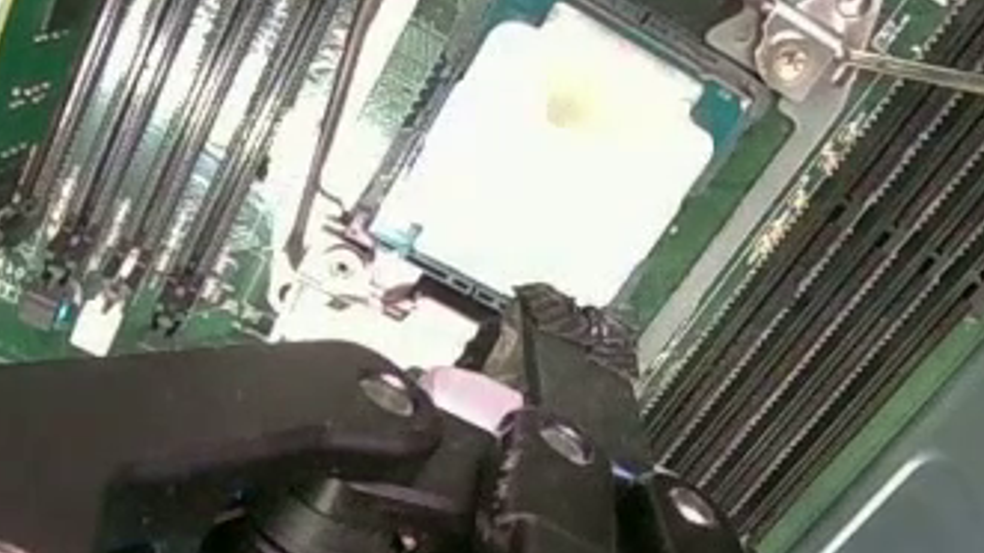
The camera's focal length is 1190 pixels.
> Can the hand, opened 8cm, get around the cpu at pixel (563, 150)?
yes
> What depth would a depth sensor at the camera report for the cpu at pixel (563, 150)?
19.6cm
